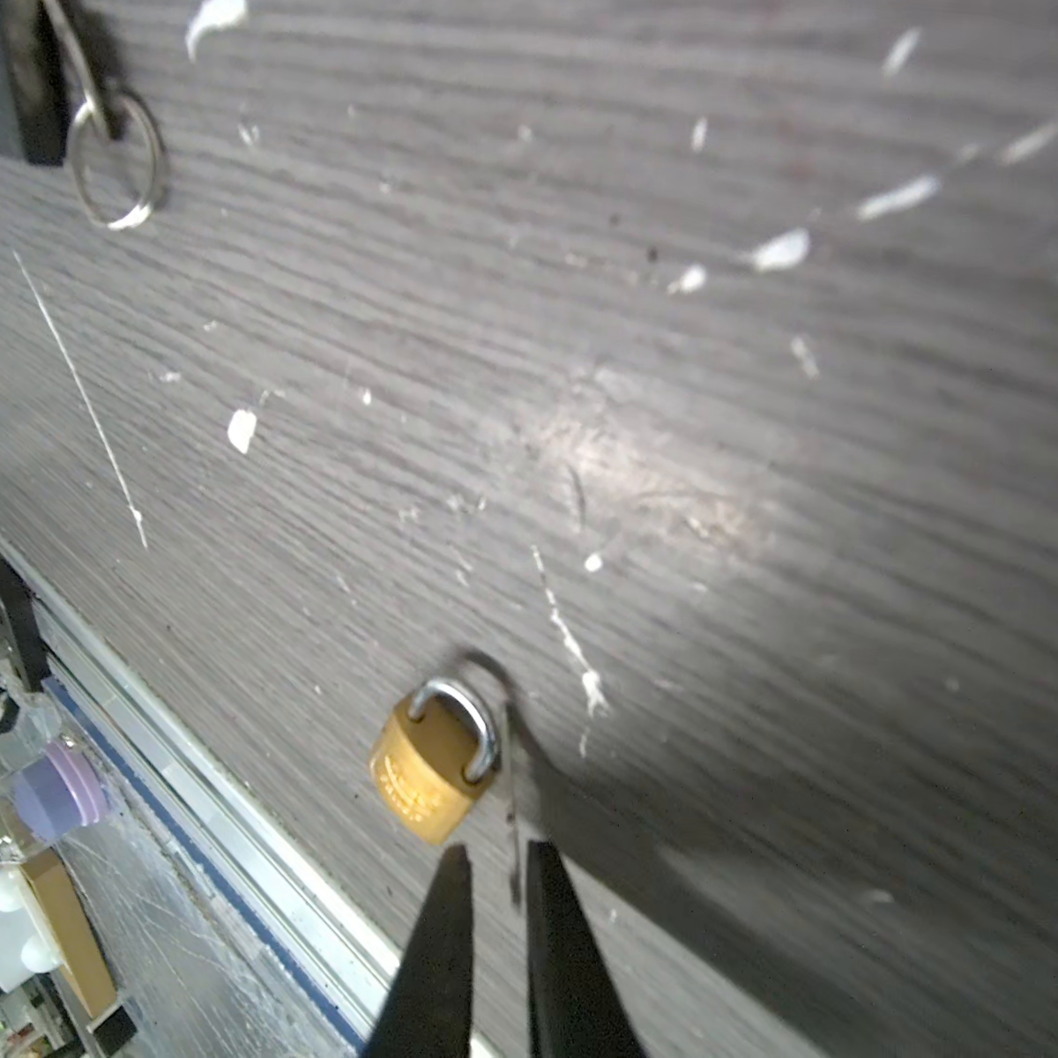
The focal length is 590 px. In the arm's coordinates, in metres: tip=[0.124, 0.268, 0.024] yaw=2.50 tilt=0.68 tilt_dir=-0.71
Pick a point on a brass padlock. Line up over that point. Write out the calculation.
Brass padlock: at (430, 762)
Spot straight below the gripper: (538, 822)
Error right in the image ~ -0.016 m
Error up in the image ~ 0.011 m
Image right, in the arm's axes = (cos(yaw), sin(yaw)) = (cos(2.50), sin(2.50)) = (-0.801, 0.598)
Image up, in the arm's axes = (-sin(yaw), cos(yaw)) = (-0.598, -0.801)
Move = error right * image right + error up * image up = -0.016 * (-0.801, 0.598) + 0.011 * (-0.598, -0.801) = (0.006, -0.018) m
Target = tip + move = (0.124, 0.268) + (0.006, -0.018) = (0.130, 0.250) m
Length of the move = sqrt(0.006**2 + (-0.018)**2) = 0.019 m
Lined up to begin with (within 0.02 m)? 0.019 < 0.02, so yes
